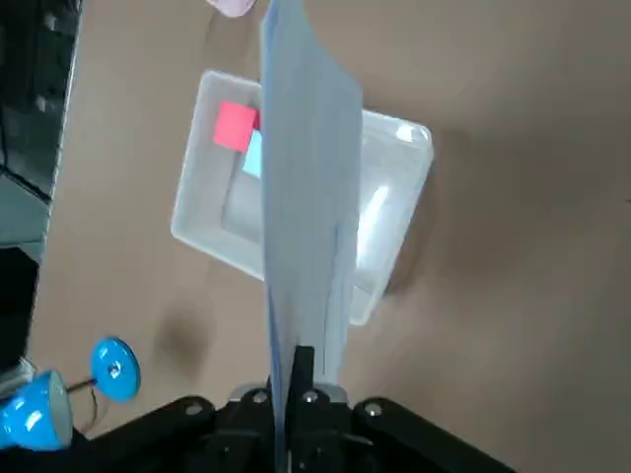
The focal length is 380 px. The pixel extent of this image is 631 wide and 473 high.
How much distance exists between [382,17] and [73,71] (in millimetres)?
635

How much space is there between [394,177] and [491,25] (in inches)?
8.33

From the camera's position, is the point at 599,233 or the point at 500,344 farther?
the point at 500,344

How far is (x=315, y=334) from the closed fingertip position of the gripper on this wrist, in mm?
21

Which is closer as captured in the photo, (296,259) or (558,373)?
(296,259)

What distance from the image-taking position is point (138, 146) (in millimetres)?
712

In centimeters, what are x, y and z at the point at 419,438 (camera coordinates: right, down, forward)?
(2.4, 4.7, 9.0)

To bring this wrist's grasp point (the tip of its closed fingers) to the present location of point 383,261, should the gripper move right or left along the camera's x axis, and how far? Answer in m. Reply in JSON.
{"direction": "right", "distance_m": 0.101}

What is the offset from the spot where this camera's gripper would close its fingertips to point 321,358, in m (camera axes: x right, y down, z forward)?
(0.011, 0.008, 0.036)

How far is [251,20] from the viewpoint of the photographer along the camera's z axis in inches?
23.05

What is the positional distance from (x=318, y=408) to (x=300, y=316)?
0.045 metres

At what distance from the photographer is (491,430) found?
1.652 ft

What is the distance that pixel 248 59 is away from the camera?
595 millimetres

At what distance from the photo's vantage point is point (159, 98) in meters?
0.679

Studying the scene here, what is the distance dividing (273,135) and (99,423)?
0.995 m

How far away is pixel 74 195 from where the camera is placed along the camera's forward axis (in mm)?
805

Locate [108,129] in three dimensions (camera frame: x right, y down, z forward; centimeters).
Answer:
(-40.6, -21.9, 74.0)

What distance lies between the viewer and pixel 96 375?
82.4cm

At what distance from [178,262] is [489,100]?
56.3 cm

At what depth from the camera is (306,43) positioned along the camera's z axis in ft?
0.425

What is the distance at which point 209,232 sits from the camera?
1.997 ft

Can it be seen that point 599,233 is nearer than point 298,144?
No

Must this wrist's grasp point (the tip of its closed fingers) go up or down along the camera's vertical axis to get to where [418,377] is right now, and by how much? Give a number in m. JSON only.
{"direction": "down", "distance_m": 0.141}

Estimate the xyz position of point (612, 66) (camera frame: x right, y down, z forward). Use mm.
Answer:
(320, -190, 411)

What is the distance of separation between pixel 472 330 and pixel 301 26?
0.472 metres

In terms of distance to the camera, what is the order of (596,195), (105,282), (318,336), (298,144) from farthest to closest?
(105,282) > (596,195) > (318,336) > (298,144)

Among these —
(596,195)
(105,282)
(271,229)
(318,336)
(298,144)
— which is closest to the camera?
(271,229)
